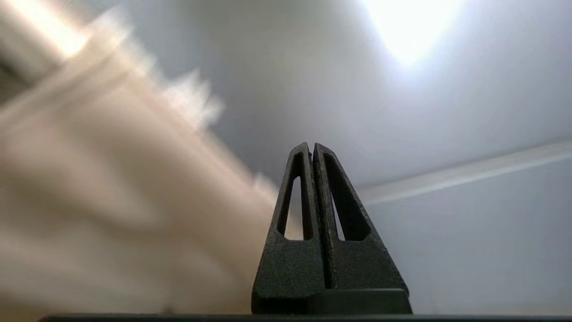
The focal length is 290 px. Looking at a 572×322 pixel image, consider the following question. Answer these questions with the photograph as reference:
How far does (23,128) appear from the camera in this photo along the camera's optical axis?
18.65 inches

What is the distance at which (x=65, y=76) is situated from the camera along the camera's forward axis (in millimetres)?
385

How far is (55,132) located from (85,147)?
0.05m

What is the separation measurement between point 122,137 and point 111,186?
173mm

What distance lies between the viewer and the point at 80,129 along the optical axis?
467 mm

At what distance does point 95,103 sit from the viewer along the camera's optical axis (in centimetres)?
42.1

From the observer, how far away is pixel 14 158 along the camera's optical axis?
0.54 m

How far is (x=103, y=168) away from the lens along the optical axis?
1.790ft

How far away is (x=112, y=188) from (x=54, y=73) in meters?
0.28

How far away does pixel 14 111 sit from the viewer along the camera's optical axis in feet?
1.46

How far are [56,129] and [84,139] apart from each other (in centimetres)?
4.0

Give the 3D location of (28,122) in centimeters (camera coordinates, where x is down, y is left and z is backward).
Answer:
(-5.7, 40.9, -46.3)

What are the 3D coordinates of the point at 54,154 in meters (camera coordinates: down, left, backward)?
(-0.008, 0.413, -0.520)

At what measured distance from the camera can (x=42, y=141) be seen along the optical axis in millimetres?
497
